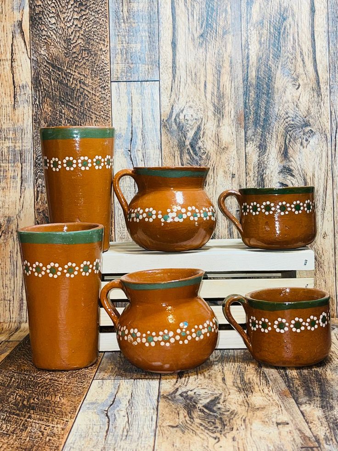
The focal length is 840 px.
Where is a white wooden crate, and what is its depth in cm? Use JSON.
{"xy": [216, 280], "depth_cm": 106.5}
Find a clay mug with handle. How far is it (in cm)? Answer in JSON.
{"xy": [284, 325], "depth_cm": 95.7}
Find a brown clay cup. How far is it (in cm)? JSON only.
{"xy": [62, 293], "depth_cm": 97.5}
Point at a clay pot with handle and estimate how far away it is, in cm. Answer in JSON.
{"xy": [163, 320], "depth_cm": 94.6}
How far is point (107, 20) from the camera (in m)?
1.201
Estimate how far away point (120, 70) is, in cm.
120.4
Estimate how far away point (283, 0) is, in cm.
119.8
